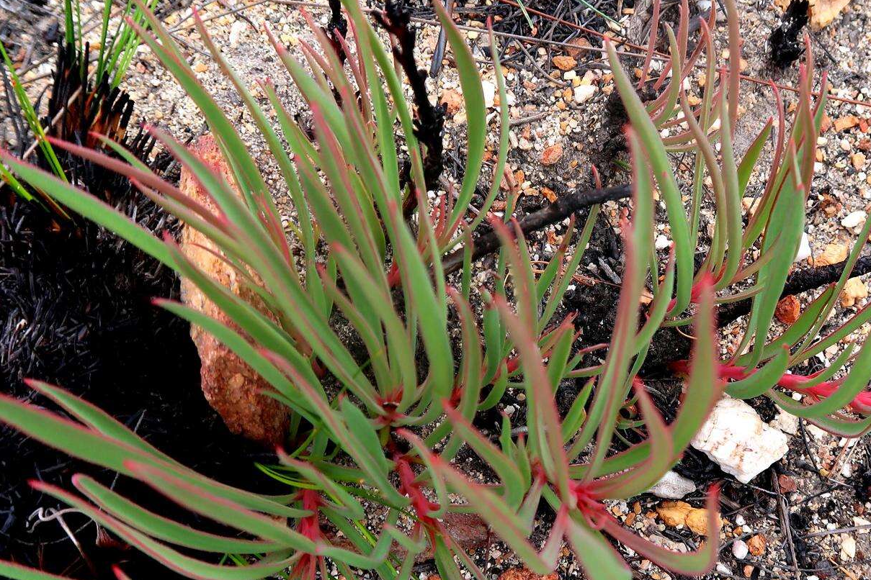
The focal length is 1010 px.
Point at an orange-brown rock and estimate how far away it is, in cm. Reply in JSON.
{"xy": [214, 355], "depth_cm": 28.9}
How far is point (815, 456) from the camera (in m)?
0.38
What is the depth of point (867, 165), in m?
0.43
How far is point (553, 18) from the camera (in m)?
0.42
